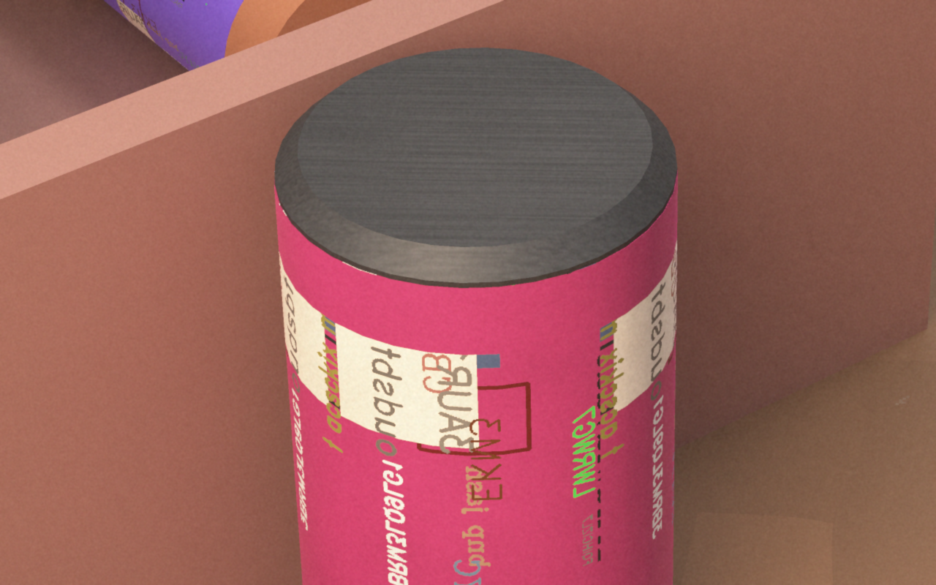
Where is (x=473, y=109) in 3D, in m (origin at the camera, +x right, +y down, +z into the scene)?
(0.001, -0.030, 0.578)

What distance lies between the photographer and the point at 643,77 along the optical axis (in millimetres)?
640

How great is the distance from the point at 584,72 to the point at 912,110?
124mm

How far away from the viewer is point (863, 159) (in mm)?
688

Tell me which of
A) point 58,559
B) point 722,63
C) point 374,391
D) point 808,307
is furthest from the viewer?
point 808,307

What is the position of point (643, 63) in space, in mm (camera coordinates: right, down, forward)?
(32, -42, 638)

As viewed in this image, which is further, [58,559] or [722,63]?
[722,63]

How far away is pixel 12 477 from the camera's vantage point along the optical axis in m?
0.595

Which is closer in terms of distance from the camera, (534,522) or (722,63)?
(534,522)

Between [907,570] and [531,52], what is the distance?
0.462 ft

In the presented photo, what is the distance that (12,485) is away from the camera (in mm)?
596

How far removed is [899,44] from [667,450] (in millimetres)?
122

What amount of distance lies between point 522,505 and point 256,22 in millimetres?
210

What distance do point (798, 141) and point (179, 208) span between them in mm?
142

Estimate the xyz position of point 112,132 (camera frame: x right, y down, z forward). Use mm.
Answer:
(-59, -26, 579)

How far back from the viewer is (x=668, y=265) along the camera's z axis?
0.571 m

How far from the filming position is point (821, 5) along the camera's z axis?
0.659m

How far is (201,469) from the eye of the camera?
2.039 ft

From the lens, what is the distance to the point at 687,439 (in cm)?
69.9

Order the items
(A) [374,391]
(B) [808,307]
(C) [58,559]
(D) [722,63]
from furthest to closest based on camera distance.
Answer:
(B) [808,307] > (D) [722,63] > (C) [58,559] > (A) [374,391]

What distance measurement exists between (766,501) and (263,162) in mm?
144

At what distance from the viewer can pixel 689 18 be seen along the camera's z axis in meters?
0.639
